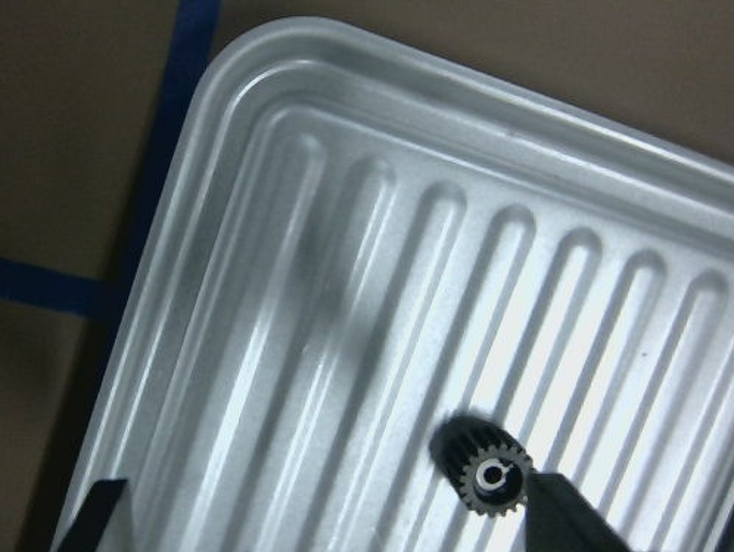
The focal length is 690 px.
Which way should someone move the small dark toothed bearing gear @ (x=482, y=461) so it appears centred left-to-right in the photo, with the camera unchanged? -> Left.
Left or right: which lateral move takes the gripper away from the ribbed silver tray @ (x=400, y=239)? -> Left.
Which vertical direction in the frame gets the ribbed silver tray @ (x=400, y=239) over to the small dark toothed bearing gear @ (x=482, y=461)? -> Down.
